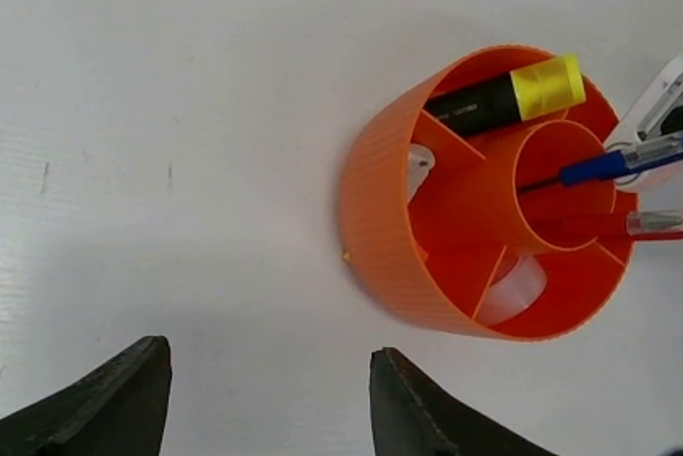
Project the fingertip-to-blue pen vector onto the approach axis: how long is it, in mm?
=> Approx. 145mm.
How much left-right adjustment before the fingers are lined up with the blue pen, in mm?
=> Just about 174mm to the right.
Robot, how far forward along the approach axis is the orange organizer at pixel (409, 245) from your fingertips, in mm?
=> Something like 121mm.
